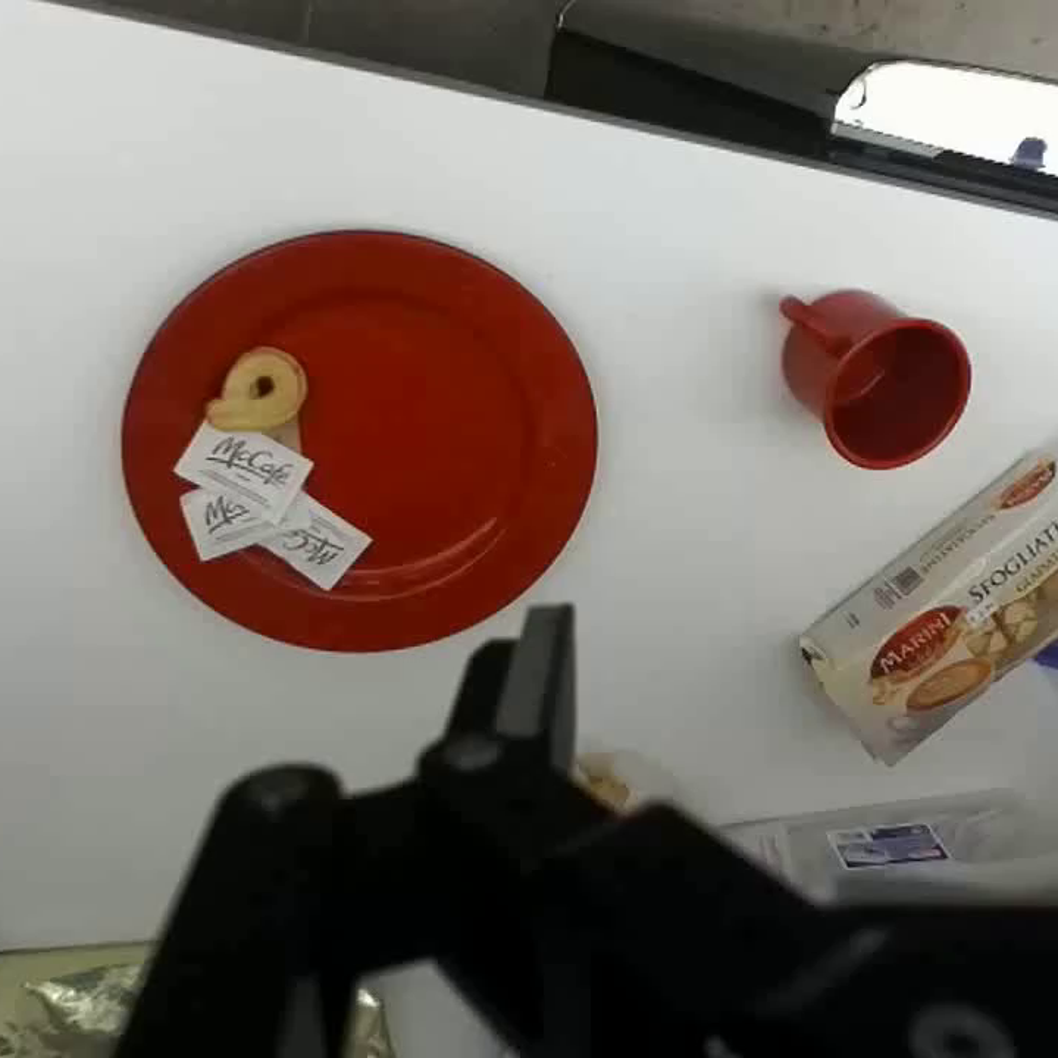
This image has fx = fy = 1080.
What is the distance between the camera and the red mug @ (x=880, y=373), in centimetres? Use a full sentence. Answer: In this image, the depth of the red mug @ (x=880, y=373) is roughly 68.8 centimetres.
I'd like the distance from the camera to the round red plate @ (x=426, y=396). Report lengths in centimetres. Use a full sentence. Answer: The range from the camera to the round red plate @ (x=426, y=396) is 61.2 centimetres.
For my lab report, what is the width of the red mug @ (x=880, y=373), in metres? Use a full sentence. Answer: Edge to edge, the red mug @ (x=880, y=373) spans 0.109 metres.
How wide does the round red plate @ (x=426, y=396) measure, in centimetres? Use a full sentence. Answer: Side to side, the width of the round red plate @ (x=426, y=396) is about 25.9 centimetres.
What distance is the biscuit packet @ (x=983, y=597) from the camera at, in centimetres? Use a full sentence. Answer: In this image, the depth of the biscuit packet @ (x=983, y=597) is roughly 75.0 centimetres.
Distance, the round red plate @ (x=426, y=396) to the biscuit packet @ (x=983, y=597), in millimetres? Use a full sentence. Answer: As the crow flies, the round red plate @ (x=426, y=396) to the biscuit packet @ (x=983, y=597) is 402 millimetres.
